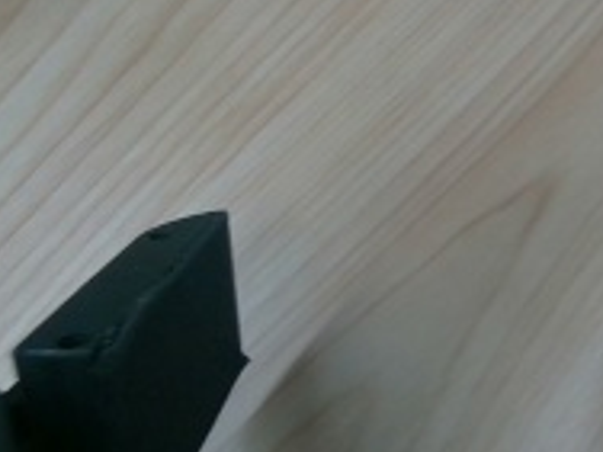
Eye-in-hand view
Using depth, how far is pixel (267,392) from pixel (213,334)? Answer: around 2.8 centimeters
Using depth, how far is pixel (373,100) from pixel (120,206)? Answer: around 5.2 centimeters
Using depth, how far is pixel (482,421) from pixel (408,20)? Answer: around 8.5 centimeters
